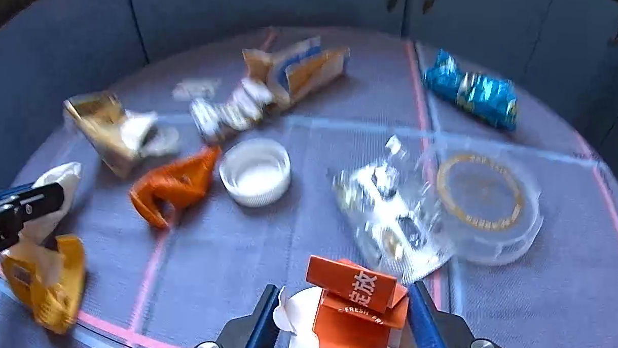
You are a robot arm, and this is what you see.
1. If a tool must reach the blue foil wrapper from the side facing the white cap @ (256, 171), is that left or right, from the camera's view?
left
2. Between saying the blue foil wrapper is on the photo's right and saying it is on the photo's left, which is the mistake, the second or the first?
the second
